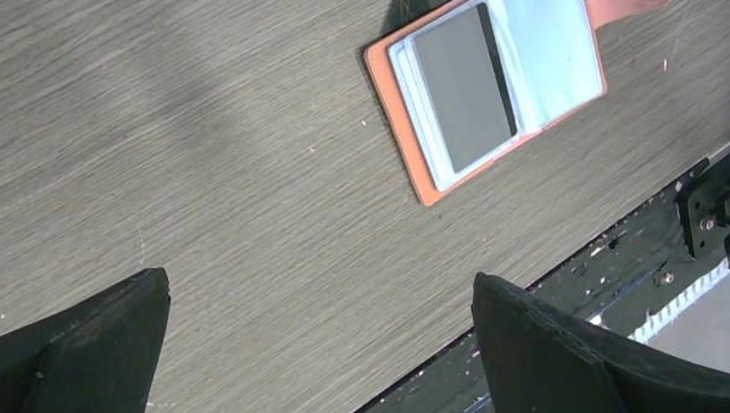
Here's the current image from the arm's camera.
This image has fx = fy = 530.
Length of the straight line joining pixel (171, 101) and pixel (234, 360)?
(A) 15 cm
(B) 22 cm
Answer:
(A) 15 cm
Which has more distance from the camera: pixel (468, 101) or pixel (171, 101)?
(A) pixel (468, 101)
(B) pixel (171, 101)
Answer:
(A) pixel (468, 101)
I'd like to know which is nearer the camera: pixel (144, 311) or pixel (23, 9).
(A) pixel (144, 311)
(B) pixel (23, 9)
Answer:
(A) pixel (144, 311)
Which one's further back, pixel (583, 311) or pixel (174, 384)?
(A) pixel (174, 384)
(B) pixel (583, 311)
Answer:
(B) pixel (583, 311)
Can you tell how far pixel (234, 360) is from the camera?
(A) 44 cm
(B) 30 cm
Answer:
(B) 30 cm
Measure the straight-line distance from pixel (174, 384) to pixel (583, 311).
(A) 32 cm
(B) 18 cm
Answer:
(A) 32 cm
